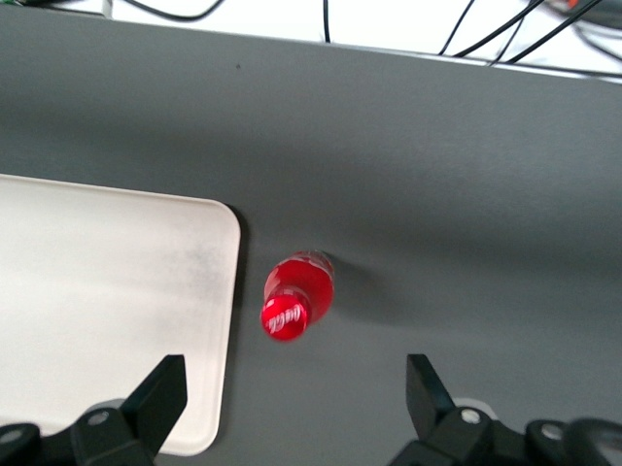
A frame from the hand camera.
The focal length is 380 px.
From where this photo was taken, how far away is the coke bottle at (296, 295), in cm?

Approximately 21.0 centimeters

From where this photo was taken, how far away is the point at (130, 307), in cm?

Approximately 39.3 centimeters

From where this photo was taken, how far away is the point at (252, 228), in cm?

Approximately 38.7 centimeters

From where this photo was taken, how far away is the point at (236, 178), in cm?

Approximately 38.6 centimeters

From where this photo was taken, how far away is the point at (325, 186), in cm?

Approximately 38.3 centimeters

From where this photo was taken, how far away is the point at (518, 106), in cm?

Approximately 37.5 centimeters

